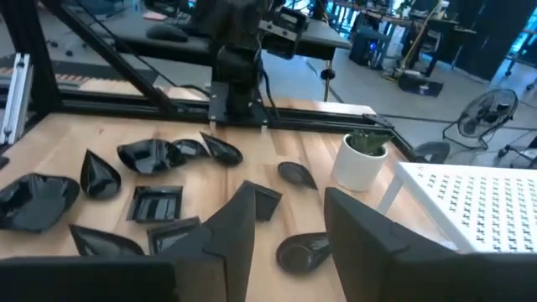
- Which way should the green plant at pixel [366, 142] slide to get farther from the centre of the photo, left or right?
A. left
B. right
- B.
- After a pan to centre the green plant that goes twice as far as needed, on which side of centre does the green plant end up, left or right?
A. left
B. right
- A.
